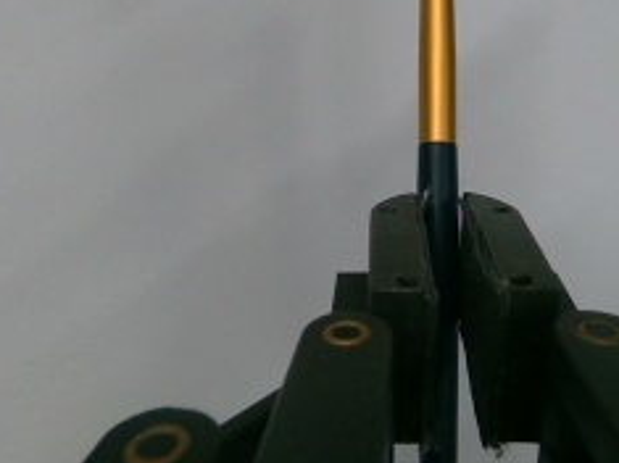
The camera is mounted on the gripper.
Which is nearest the camera out of the spot at column 11, row 253 and the spot at column 546, row 372? Format: JSON
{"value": "spot at column 546, row 372"}
How far back from the lens is the spot at column 69, row 90? Measure in millimeters. Roughly is fine. Format: JSON
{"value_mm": 183}
In this image, is the spot at column 320, row 180 over 380 millimetres away from the camera? Format: JSON
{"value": false}
In terms of distance from the camera, does the spot at column 109, row 124 exceed the spot at column 496, row 230? Format: JSON
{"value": true}
How far do you reckon the spot at column 546, row 372 is from the spot at column 496, row 230? Measure in millimeters. Roughly is fine. Format: JSON
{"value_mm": 23}
What is the depth value of the spot at column 53, row 306? Measure in millimeters. Roughly is fine. Format: JSON
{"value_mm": 163}
How far is the spot at column 11, row 253 away from the spot at column 53, row 306? Measure in millimeters. Roughly is fine. Format: JSON
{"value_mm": 21}
I want to know how far the spot at column 320, row 180 is from the spot at column 69, row 90. Measure in millimeters. Roughly is fine. Format: JSON
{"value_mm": 84}
